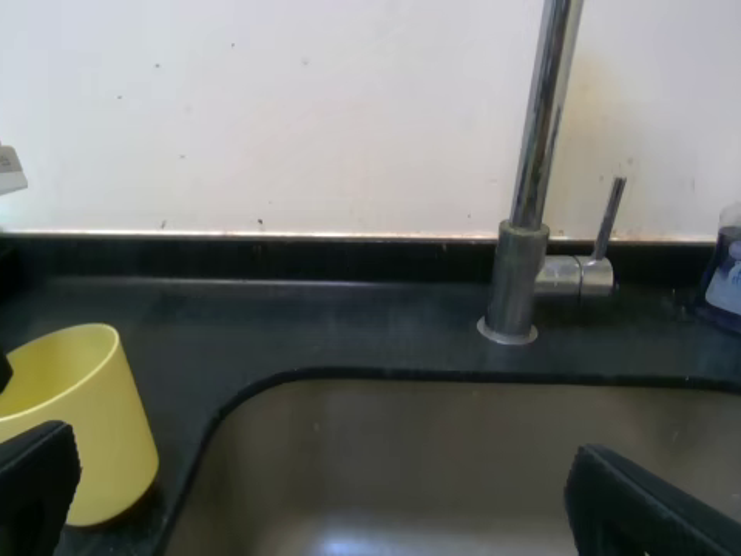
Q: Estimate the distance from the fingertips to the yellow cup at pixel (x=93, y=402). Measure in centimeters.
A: 16.5 cm
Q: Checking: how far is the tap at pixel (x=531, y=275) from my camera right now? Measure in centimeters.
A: 38.4 cm
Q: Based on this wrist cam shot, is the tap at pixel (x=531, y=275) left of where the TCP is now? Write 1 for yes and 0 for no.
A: 0
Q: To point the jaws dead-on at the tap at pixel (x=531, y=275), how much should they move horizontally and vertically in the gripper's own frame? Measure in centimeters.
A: 15.4 cm to the right, 10.1 cm down
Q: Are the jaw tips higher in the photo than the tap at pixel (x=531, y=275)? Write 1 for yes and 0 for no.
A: 0
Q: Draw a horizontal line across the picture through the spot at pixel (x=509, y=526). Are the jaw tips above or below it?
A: above
